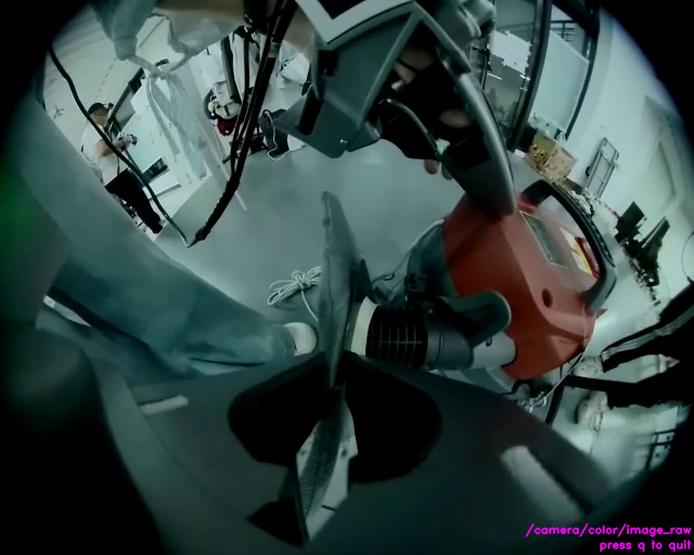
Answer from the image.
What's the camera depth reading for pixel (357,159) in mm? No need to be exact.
approximately 1118 mm

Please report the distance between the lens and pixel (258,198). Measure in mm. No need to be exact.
approximately 982 mm

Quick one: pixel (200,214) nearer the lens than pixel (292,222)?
no

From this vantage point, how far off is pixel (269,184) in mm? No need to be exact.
approximately 1064 mm

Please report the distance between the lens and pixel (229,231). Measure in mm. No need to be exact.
approximately 856 mm

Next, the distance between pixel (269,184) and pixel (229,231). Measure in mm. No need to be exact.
approximately 472 mm

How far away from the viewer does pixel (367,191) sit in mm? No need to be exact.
approximately 884 mm

